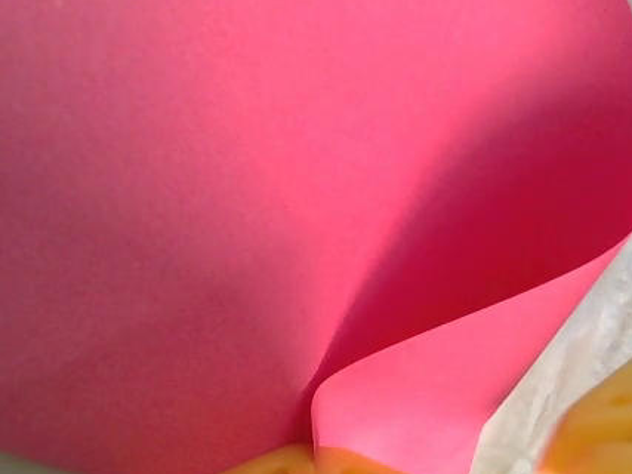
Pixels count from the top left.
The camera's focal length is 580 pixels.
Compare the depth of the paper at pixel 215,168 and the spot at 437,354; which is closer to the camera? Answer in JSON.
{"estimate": "paper at pixel 215,168"}

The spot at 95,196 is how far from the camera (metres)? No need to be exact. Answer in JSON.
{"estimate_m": 0.06}

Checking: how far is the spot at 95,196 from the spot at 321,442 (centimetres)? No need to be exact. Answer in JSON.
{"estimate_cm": 6}

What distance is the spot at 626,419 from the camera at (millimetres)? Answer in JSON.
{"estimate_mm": 88}

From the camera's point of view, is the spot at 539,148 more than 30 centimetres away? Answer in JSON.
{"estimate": false}

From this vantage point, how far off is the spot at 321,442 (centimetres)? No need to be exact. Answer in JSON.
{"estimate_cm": 9}

